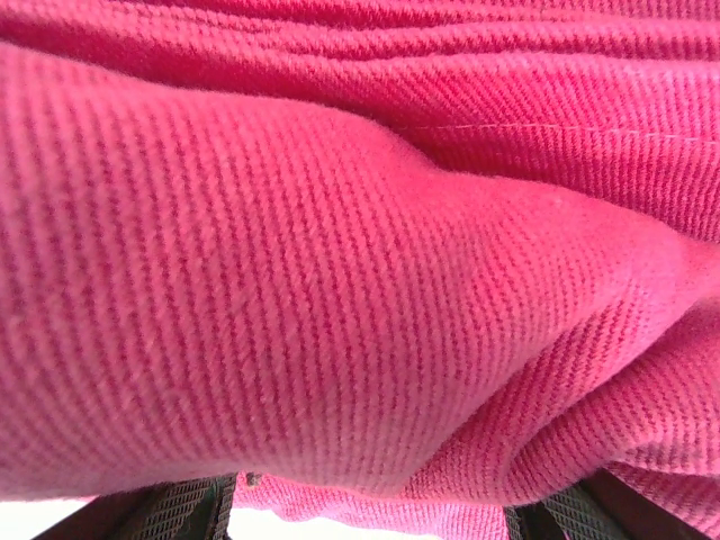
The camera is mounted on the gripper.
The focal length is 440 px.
1. is pixel column 285, row 351 more distant from the lens than pixel column 405, row 521
No
2. Looking at this photo, what's the depth of pixel column 573, row 378? Tell me briefly.
I'd say 6.1 centimetres.
3. Distance of pixel column 620, row 419 from the lens? Tell me briefly.
6.3 centimetres or so.
